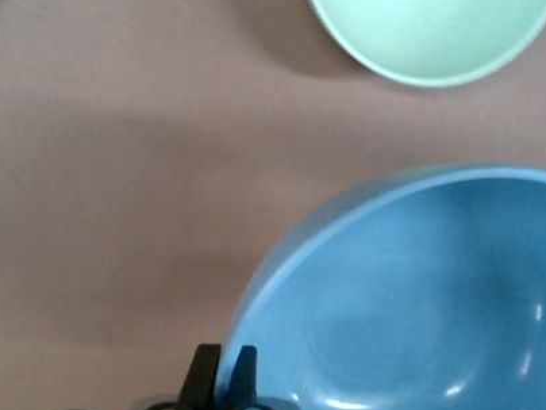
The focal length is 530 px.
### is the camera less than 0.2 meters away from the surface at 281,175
no

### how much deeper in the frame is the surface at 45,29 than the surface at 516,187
about 0.097 meters

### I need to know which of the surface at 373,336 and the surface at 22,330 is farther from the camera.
the surface at 22,330

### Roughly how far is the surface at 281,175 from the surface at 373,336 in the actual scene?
about 0.131 meters

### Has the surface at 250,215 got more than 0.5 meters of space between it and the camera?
no

